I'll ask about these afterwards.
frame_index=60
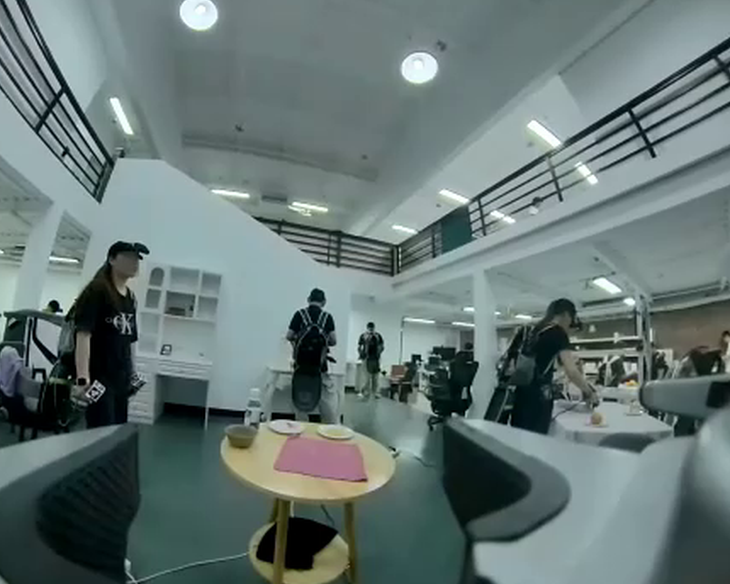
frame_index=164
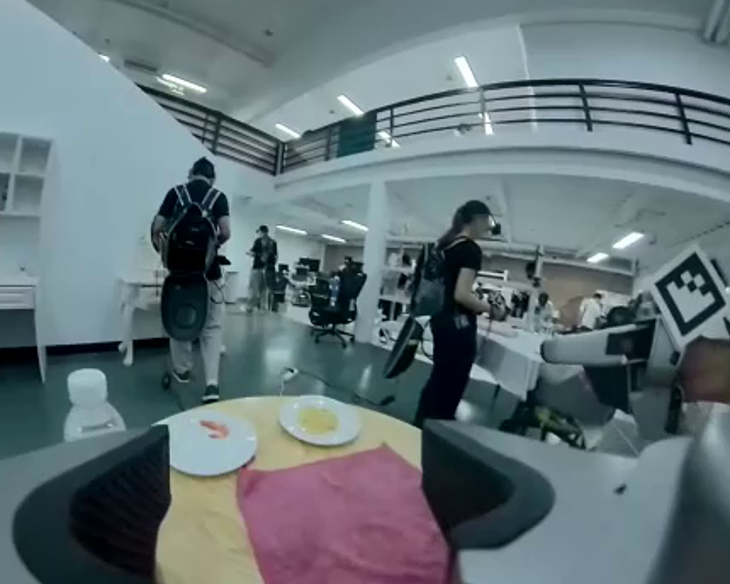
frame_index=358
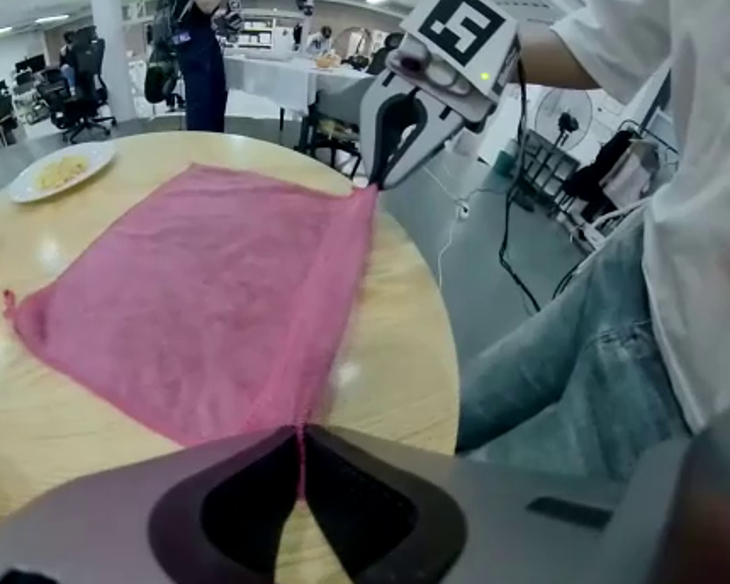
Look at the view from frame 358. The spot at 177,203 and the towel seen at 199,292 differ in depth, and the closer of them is the towel seen at 199,292.
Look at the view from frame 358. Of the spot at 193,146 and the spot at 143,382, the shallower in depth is the spot at 143,382.
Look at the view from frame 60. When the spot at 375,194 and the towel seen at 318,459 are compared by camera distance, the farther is the spot at 375,194.
